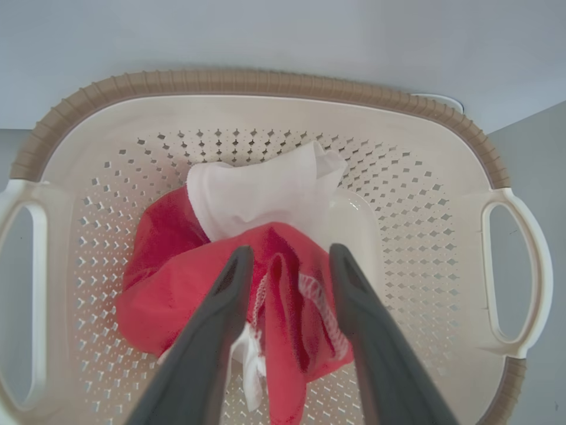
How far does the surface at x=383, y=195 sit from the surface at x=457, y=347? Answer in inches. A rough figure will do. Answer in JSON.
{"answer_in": 5}
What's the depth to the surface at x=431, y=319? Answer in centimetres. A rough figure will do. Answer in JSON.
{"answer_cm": 20}
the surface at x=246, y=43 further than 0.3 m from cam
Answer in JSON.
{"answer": false}
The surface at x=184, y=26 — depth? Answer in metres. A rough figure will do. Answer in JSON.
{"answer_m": 0.16}
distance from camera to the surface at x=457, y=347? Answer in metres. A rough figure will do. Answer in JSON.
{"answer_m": 0.18}
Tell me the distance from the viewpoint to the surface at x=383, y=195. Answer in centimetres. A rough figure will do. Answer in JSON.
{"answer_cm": 24}
